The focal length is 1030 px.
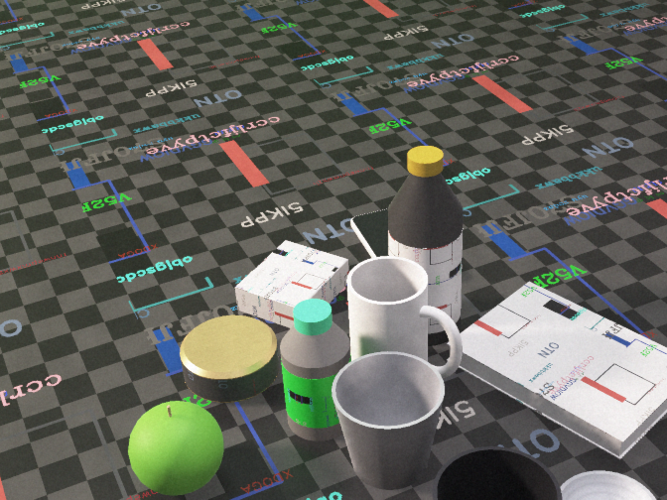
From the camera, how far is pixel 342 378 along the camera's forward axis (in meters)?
0.793

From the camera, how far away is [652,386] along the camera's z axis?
845mm

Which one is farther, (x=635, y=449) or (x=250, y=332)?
(x=250, y=332)

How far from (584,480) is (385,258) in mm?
241

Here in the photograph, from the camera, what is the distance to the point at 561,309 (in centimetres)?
93.5

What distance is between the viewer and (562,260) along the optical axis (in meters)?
1.030

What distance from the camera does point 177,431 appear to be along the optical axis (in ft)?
2.522

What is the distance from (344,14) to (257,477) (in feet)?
3.110

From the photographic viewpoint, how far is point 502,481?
2.343 feet

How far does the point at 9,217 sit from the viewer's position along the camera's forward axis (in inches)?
45.26

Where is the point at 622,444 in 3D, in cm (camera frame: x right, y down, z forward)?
(22.8, 15.4, 80.5)

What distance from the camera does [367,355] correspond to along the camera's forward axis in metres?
0.807

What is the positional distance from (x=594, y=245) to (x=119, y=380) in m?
0.492

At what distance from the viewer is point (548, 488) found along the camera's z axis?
0.684 metres

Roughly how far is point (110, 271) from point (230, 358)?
0.236 metres

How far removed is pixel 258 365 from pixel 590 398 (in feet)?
0.911

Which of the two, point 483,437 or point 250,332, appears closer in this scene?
point 483,437

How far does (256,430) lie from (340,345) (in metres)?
0.114

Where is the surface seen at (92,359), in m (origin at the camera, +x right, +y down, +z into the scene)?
(-0.220, 0.100, 0.942)

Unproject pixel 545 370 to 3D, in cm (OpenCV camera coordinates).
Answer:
(18.0, 10.2, 86.8)
